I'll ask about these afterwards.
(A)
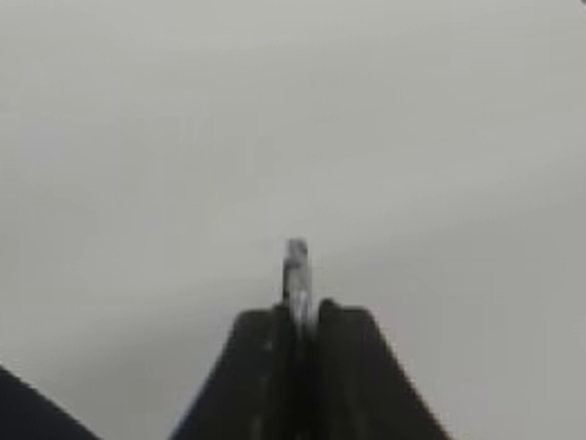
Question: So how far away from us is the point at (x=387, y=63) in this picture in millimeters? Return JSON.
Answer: {"answer_mm": 529}

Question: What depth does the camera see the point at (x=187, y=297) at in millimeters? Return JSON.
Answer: {"answer_mm": 442}

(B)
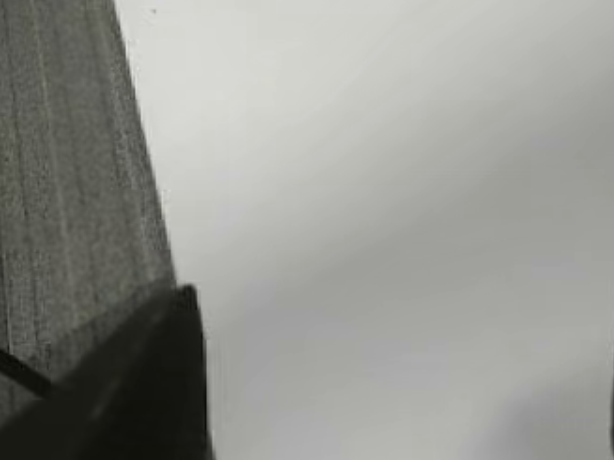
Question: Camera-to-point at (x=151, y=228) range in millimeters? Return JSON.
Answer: {"answer_mm": 1308}

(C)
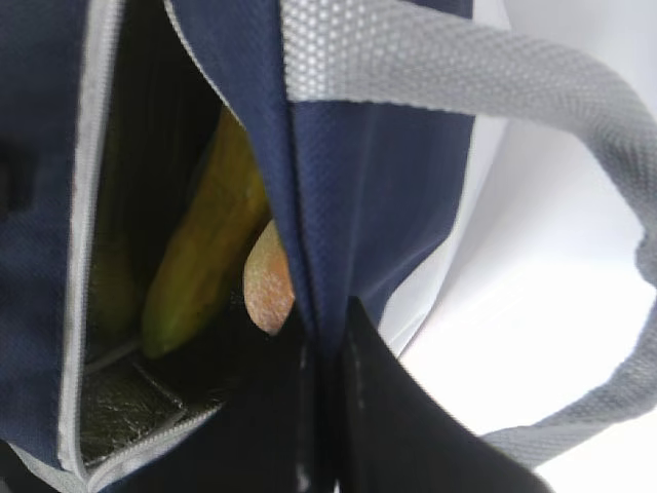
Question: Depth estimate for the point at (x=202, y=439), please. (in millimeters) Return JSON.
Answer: {"answer_mm": 67}

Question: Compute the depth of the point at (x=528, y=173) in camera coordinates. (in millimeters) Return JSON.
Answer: {"answer_mm": 249}

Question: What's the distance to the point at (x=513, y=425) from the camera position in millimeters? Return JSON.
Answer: {"answer_mm": 272}

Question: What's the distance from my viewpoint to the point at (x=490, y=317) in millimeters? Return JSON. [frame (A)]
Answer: {"answer_mm": 409}

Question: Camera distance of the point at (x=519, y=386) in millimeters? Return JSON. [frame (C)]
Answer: {"answer_mm": 269}

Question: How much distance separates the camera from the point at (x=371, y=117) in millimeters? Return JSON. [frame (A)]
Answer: {"answer_mm": 503}

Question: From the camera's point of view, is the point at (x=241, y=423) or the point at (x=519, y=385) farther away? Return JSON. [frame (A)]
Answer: {"answer": "point at (x=519, y=385)"}

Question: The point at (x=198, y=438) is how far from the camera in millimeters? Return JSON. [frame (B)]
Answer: {"answer_mm": 120}

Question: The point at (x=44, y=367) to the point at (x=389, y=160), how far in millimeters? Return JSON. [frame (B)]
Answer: {"answer_mm": 1141}

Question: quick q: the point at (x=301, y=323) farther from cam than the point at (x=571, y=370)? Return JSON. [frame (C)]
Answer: {"answer": false}

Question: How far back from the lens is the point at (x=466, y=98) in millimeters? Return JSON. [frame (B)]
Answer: {"answer_mm": 226}

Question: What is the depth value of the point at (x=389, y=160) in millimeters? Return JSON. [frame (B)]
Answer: {"answer_mm": 229}

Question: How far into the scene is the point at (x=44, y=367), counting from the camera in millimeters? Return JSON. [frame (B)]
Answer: {"answer_mm": 1292}

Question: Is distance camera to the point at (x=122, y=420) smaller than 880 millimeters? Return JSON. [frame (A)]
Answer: {"answer": true}

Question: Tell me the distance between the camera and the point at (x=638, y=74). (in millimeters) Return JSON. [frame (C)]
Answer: {"answer_mm": 238}

